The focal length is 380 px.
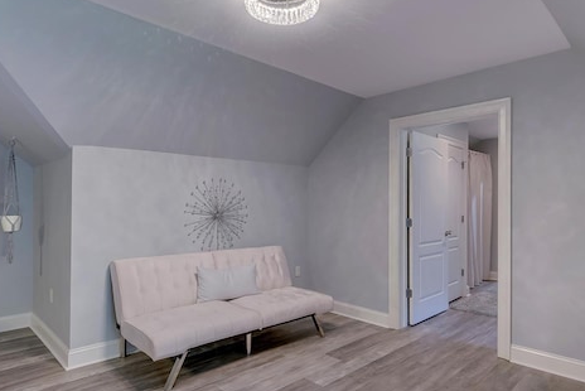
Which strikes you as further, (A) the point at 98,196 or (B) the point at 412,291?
(B) the point at 412,291

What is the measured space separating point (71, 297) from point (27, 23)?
1923 mm

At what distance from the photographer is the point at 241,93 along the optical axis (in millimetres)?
3226

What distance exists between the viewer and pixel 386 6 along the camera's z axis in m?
2.13

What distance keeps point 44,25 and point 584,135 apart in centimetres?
361

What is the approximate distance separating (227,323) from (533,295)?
2.35 metres

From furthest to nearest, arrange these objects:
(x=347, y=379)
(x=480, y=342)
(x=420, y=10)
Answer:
(x=480, y=342), (x=347, y=379), (x=420, y=10)

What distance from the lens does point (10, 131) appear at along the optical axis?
3.20 metres

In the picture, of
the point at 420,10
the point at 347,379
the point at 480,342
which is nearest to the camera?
the point at 420,10

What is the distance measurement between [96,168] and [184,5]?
1.54 meters

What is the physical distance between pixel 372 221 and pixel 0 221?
3.66m

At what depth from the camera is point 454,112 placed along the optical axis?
11.0 feet

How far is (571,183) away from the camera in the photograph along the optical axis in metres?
2.79

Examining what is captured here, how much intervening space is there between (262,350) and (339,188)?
75.4 inches

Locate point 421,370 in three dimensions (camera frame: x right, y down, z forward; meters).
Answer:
(0.97, 1.31, 2.91)

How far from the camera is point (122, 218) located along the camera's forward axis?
3.11 m

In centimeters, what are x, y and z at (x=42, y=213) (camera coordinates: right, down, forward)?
(-237, 17, 354)

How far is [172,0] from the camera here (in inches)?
80.8

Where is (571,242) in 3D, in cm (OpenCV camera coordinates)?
(202, 34, 280)

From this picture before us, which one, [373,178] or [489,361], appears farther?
[373,178]

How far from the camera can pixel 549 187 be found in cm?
289

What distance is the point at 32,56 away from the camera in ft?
7.30
